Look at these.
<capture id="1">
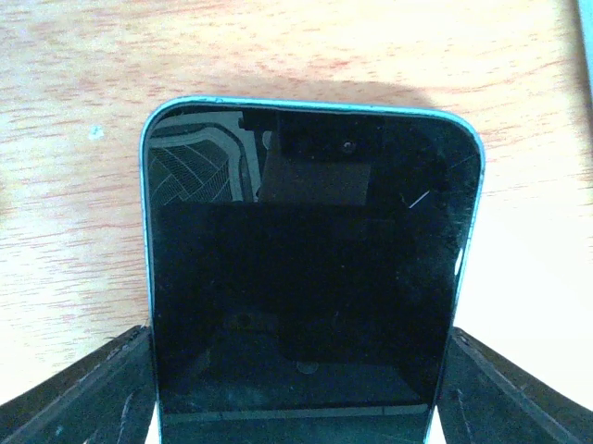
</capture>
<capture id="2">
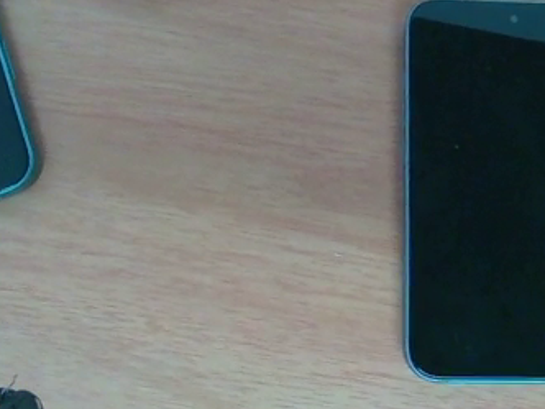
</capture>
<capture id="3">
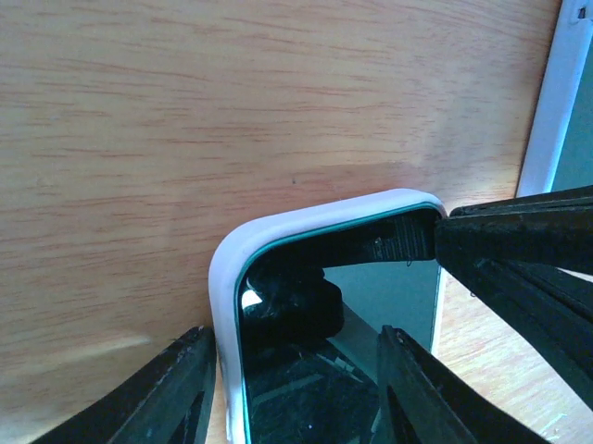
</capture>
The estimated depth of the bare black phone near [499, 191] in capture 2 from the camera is 237 millimeters.
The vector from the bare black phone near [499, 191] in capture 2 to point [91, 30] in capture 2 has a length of 172 millimeters.
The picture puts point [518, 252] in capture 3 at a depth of 83 millimeters.
